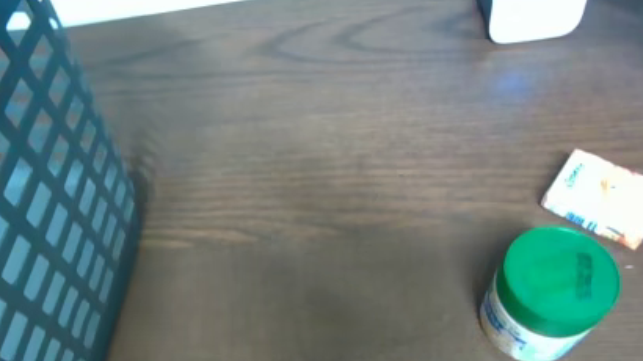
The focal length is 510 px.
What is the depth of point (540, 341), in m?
0.320
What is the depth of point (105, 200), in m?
0.383
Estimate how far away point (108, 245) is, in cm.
39.3
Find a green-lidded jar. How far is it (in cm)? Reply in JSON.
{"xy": [551, 295], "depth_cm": 30.3}
